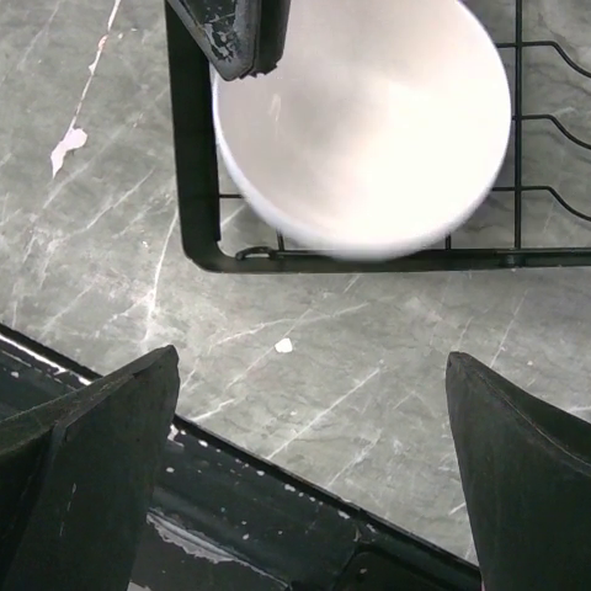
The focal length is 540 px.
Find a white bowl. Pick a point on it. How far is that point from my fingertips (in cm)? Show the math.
Where the fingertips would meet: at (309, 360), depth ≈ 14.9 cm
White bowl: at (361, 134), depth ≈ 24.3 cm
Forward = object depth − fingertip depth = 24.3 − 14.9 = 9.4 cm
Right of the fingertips ≈ 2.0 cm
Down from the fingertips ≈ -9.1 cm
Distance = √(forward² + right² + down²) = √(9.4² + 2.0² + (-9.1)²) = 13.2 cm
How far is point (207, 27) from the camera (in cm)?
16.3
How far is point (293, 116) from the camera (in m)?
0.240
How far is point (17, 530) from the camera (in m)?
0.074
